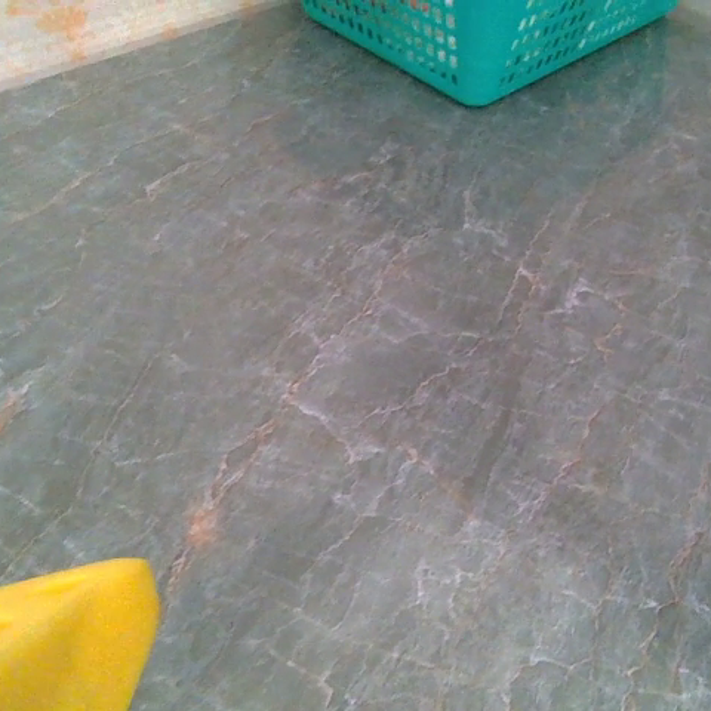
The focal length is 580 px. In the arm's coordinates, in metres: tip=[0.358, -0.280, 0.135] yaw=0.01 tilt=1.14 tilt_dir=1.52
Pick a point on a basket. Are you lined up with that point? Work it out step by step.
Basket: pixel (477, 51)
Where the gripper would land if it went straight down: (406, 698)
Gap right in the picture ≈ 0.032 m
Gap up in the picture ≈ 0.345 m
Picture right, in the arm's axes = (cos(yaw), sin(yaw)) = (cos(0.01), sin(0.01)) = (1.000, 0.010)
Picture up, in the arm's axes = (-sin(yaw), cos(yaw)) = (-0.010, 1.000)
Move = gap right × picture right + gap up × picture up = 0.032 × (1.000, 0.010) + 0.345 × (-0.010, 1.000) = (0.029, 0.345) m
Target = tip + move = (0.358, -0.280) + (0.029, 0.345) = (0.387, 0.065) m
Distance to move = √(0.029² + 0.345²) = 0.346 m
Lined up (within 0.02 m)? 0.346 ≥ 0.02, so no
